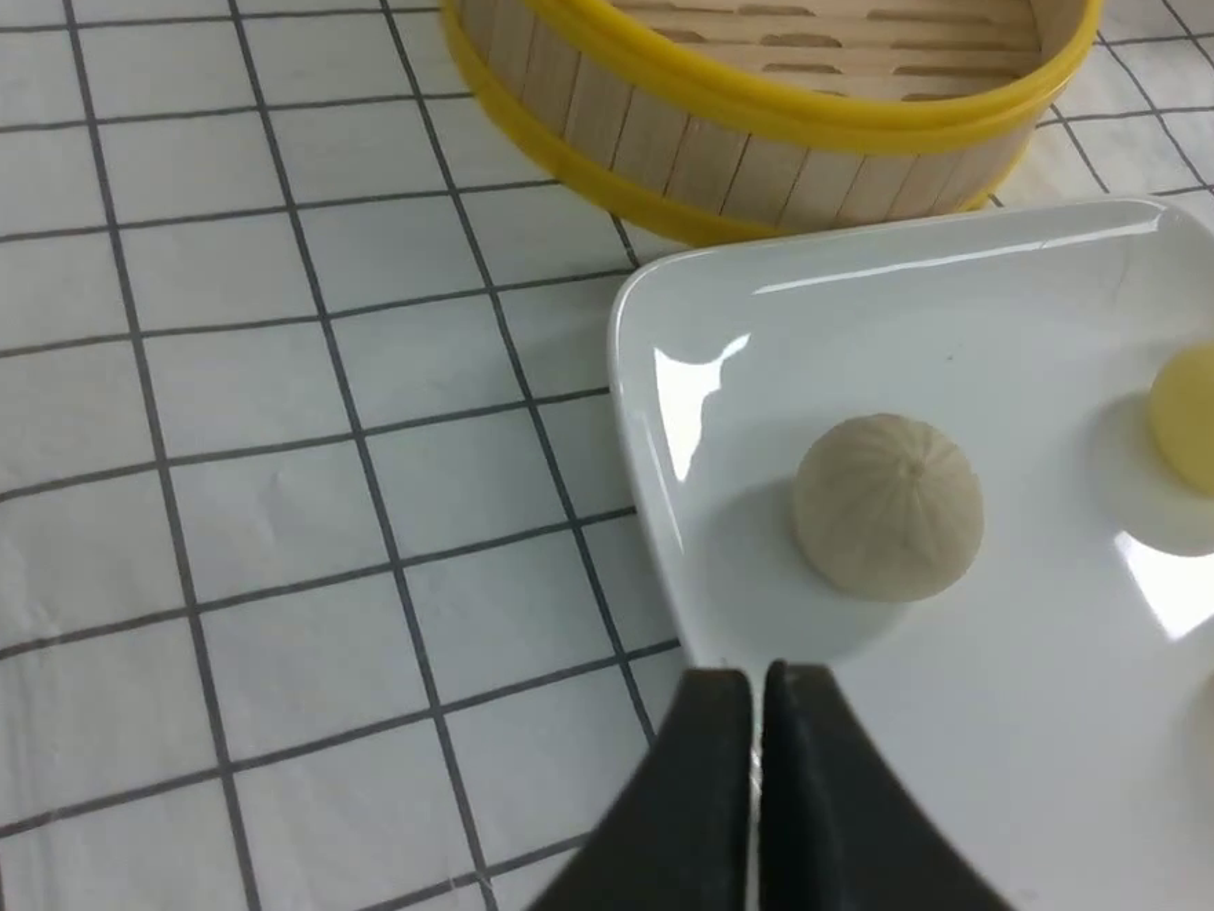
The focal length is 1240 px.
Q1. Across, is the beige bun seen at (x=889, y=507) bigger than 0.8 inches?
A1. yep

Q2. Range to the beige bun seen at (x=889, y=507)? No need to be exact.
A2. approx. 31 centimetres

